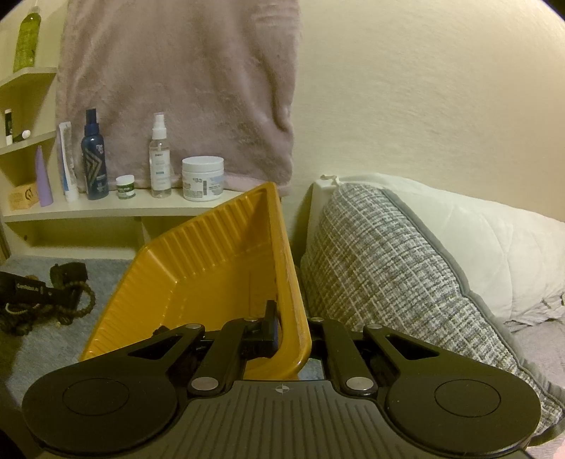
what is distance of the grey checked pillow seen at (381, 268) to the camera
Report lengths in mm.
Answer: Approximately 243 mm
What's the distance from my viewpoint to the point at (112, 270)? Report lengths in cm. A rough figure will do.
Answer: Approximately 35 cm
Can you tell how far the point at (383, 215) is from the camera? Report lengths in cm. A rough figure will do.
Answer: Approximately 28 cm
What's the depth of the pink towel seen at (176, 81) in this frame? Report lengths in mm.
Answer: Approximately 327 mm
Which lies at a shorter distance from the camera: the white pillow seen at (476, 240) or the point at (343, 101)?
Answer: The white pillow seen at (476, 240)
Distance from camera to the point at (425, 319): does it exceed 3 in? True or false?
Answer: True
